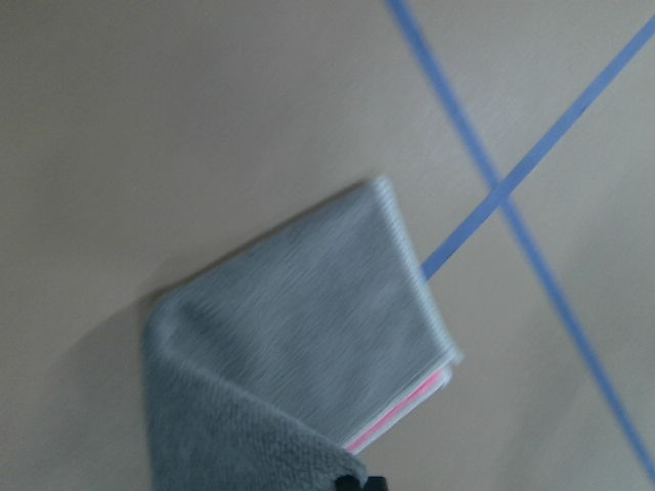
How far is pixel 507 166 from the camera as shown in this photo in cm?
28.4

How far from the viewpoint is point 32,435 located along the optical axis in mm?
195

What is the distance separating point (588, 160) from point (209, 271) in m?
0.254

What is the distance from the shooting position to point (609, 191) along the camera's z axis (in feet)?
1.058

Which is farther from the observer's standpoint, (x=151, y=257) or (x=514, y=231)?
(x=514, y=231)

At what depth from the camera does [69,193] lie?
0.192m

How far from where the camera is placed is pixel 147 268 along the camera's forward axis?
0.678 ft

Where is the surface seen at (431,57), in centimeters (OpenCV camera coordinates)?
(5.6, -10.2, 25.5)

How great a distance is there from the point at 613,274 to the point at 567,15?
17.5 centimetres

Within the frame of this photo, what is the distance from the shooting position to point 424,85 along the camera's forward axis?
255mm

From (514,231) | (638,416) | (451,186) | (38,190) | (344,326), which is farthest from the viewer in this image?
(638,416)

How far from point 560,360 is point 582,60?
0.196m

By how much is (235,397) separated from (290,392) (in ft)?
0.152

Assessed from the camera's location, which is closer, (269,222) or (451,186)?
(269,222)

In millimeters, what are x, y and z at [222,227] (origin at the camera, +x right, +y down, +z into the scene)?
(-48, -9, 218)

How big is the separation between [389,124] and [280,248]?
0.285ft

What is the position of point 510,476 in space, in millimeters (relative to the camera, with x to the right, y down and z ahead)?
(120, 151, 311)

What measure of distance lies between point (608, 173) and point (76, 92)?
319mm

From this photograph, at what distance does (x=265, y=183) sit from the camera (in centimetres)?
22.4

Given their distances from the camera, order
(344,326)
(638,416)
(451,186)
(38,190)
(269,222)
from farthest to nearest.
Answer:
(638,416) → (451,186) → (344,326) → (269,222) → (38,190)

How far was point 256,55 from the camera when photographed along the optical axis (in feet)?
0.711

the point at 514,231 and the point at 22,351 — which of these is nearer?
the point at 22,351

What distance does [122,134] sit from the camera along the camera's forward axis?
19.7 centimetres
